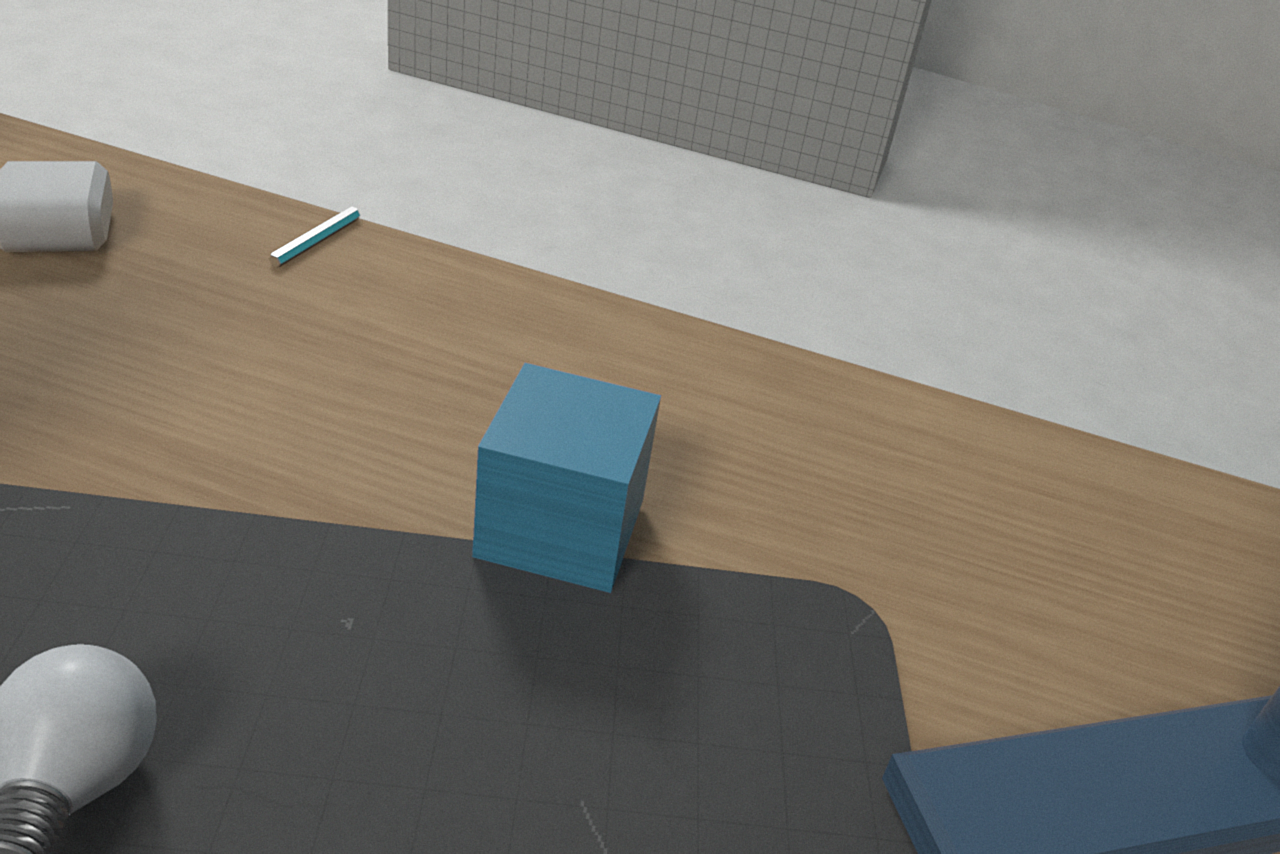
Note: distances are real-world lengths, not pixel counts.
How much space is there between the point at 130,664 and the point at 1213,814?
20.5 cm

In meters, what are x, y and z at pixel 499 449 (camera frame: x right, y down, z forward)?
(-0.030, 0.005, 0.247)

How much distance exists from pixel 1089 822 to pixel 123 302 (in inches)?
11.10

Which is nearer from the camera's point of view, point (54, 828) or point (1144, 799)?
point (54, 828)

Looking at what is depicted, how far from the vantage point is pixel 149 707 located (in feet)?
0.673

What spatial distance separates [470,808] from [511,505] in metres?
0.067

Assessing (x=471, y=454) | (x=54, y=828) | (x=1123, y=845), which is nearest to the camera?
(x=54, y=828)

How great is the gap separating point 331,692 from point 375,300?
0.488 feet

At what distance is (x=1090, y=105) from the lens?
2312 mm

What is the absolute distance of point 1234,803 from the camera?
0.225m

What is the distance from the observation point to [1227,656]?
0.905 ft

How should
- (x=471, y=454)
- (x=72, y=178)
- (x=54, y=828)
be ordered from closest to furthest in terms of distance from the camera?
(x=54, y=828)
(x=471, y=454)
(x=72, y=178)

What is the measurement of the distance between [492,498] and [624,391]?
4.0cm

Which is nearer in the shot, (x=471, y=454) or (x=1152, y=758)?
(x=1152, y=758)

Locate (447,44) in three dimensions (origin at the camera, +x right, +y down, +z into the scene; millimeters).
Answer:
(-333, -661, 1995)

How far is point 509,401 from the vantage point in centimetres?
26.1

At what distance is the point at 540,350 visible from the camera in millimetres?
339

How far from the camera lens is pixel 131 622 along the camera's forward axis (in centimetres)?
24.0

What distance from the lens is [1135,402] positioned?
1.525m

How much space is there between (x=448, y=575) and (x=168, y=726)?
2.61 inches

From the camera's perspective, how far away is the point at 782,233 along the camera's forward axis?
177.0cm

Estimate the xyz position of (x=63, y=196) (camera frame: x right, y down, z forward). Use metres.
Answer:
(-0.169, -0.068, 0.339)
